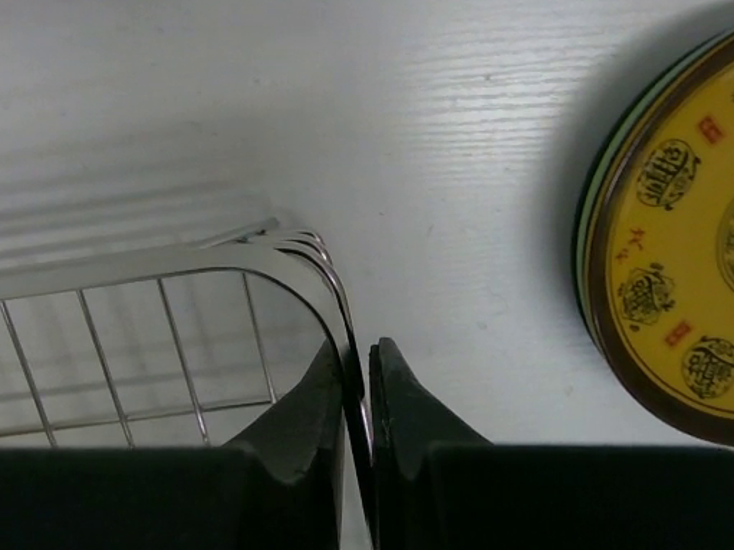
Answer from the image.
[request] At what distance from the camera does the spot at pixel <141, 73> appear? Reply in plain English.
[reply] The estimated depth of the spot at pixel <141, 73> from the camera is 19.4 cm.
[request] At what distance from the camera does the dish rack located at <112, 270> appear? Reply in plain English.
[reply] The estimated depth of the dish rack located at <112, 270> from the camera is 21.9 cm.
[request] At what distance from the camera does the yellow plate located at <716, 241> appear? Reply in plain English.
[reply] The estimated depth of the yellow plate located at <716, 241> from the camera is 19.1 cm.
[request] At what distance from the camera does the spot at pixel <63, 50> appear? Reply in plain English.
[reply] The estimated depth of the spot at pixel <63, 50> from the camera is 19.1 cm.
